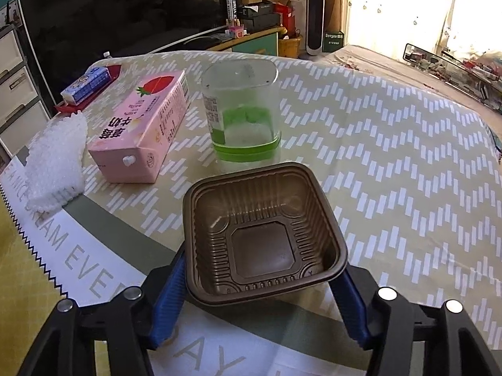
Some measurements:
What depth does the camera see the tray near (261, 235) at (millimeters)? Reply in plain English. Along the camera's viewing axis, the tray near (261, 235) is 124 mm out.
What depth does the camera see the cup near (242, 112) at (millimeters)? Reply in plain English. Along the camera's viewing axis, the cup near (242, 112) is 137 mm out.
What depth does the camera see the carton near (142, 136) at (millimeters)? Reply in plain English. Along the camera's viewing axis, the carton near (142, 136) is 156 mm out.
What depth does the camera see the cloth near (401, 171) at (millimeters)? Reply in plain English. Along the camera's viewing axis, the cloth near (401, 171) is 170 mm out.
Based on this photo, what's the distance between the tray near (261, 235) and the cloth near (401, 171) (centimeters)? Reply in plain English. A string stretched from the tray near (261, 235) to the cloth near (401, 171) would measure 12.5 cm.
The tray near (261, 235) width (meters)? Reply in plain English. The tray near (261, 235) has a width of 0.068 m.
